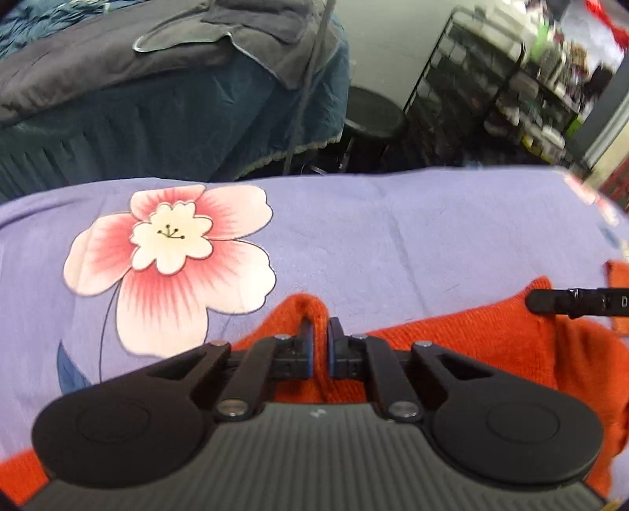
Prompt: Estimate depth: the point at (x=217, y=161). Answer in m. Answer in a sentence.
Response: The range from the camera to the point at (x=217, y=161) is 0.555 m.

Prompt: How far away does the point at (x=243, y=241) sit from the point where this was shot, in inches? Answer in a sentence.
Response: The distance between the lens and the point at (x=243, y=241) is 7.4 in.

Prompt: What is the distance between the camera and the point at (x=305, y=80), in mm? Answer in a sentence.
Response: From the viewpoint of this photo, the point at (x=305, y=80) is 467 mm away.

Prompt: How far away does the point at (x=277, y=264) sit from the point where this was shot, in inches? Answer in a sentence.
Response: Looking through the camera, the point at (x=277, y=264) is about 7.2 in away.

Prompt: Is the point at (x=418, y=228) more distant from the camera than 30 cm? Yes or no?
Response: No

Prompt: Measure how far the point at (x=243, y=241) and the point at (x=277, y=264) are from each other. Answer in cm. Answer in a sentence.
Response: The segment joining the point at (x=243, y=241) and the point at (x=277, y=264) has a length of 2.7 cm.

